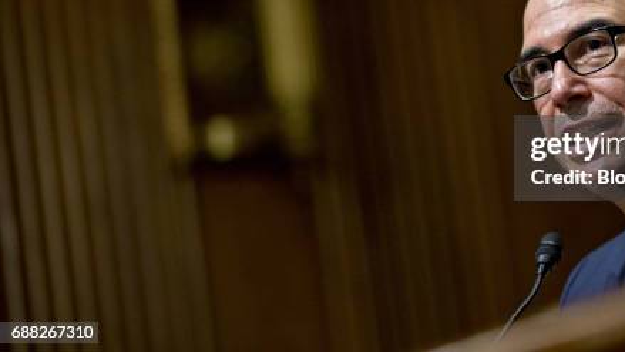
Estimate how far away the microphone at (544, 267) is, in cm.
413.2
